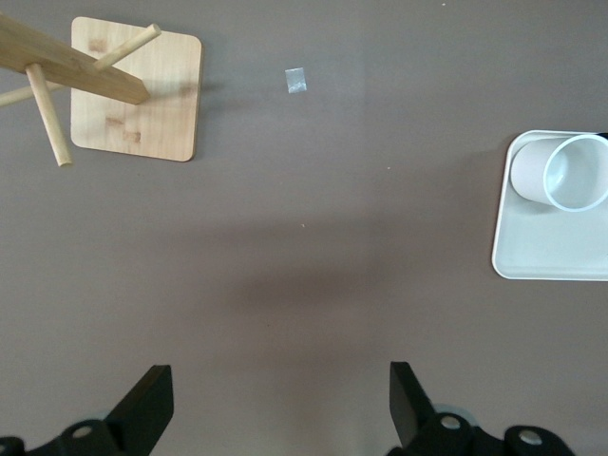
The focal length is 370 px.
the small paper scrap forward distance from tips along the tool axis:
0.345 m
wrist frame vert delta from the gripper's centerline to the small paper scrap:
Up 0.233 m
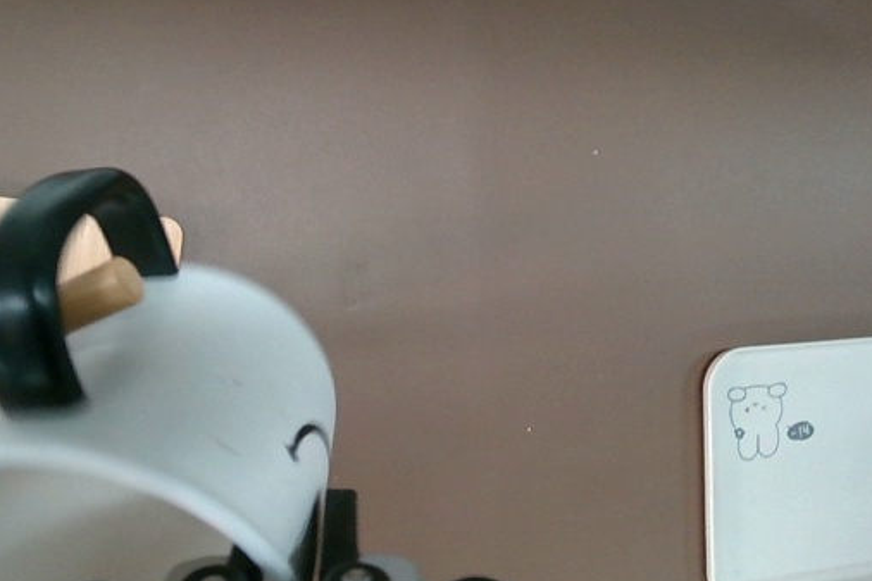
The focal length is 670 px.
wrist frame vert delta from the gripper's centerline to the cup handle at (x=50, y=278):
Up 0.067 m
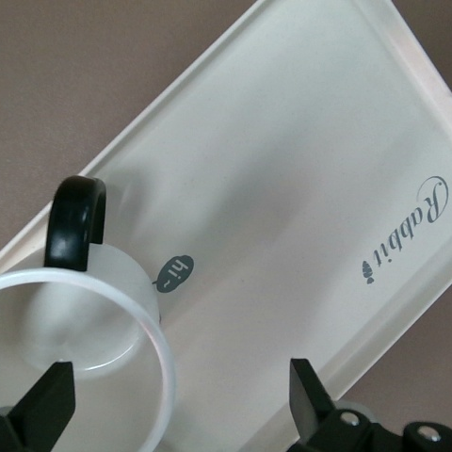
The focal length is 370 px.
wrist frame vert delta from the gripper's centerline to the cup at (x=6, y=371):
Down 0.013 m
